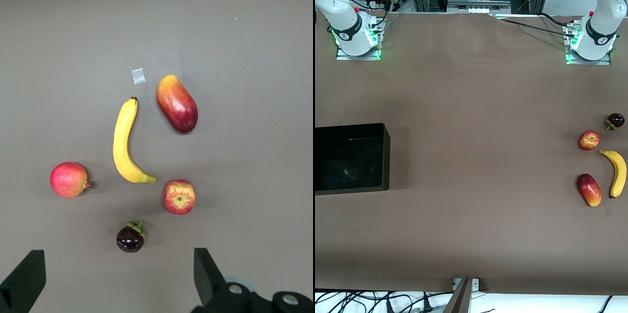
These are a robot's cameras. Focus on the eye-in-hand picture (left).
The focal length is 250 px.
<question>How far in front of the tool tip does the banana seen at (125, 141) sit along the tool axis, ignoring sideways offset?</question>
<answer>Around 374 mm forward.</answer>
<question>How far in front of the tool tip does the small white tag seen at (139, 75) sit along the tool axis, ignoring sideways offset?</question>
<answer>Around 393 mm forward.</answer>
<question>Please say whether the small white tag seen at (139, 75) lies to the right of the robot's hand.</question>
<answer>Yes</answer>
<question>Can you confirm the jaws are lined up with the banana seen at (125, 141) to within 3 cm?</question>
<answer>No</answer>
